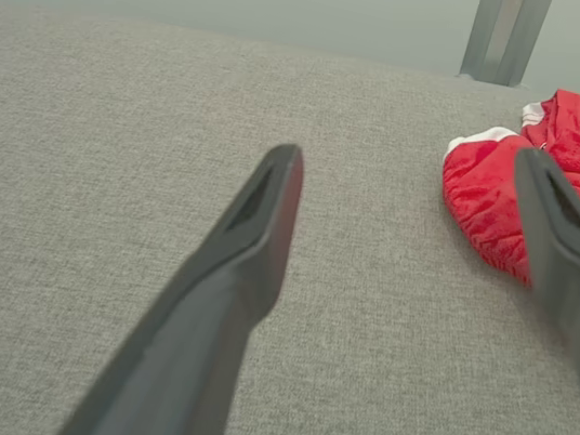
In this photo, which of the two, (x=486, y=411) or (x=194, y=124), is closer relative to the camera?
(x=486, y=411)

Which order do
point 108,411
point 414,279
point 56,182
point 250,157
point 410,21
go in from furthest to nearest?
point 410,21 > point 250,157 > point 56,182 > point 414,279 > point 108,411

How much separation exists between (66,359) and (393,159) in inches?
7.80

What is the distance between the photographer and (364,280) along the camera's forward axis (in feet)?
0.839

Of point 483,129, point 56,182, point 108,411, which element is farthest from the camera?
point 483,129

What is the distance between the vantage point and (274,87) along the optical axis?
38.7cm

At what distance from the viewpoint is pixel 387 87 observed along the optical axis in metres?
0.413

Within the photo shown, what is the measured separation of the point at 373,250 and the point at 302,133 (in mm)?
106

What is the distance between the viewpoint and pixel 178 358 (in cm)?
7.2

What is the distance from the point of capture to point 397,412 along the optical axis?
0.214 m

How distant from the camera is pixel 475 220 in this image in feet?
0.828

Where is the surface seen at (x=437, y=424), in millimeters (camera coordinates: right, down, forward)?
(58, 80, 211)

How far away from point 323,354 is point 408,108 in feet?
0.711

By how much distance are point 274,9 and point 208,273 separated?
0.704m

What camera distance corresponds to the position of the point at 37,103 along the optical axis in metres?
0.347

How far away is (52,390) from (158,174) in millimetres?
119

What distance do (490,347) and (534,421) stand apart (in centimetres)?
3.4

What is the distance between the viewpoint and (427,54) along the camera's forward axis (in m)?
0.729

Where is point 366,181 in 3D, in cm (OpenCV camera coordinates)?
(4.5, -2.1, 30.9)

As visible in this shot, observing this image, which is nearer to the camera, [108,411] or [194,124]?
[108,411]

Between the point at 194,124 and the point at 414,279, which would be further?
the point at 194,124

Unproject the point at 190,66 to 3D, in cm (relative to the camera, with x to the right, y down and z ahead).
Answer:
(-7.4, -11.3, 40.2)

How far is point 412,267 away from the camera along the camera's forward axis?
262 millimetres
